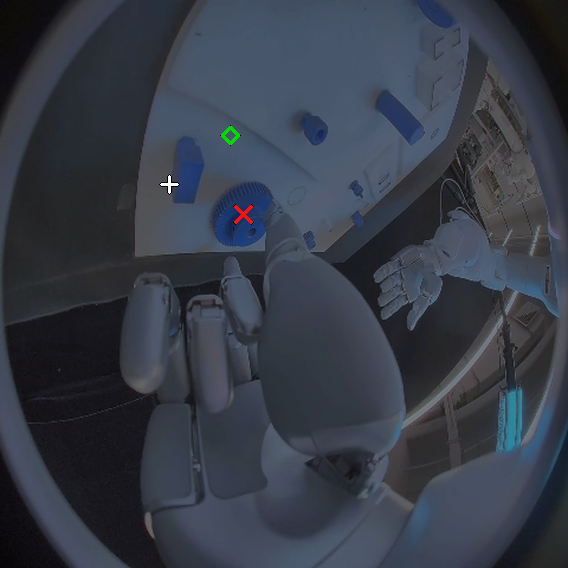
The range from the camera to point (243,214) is 12.4 centimeters.
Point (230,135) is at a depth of 8.0 centimeters.
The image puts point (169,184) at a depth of 8.3 centimeters.
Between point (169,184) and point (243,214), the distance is 6.0 centimeters.
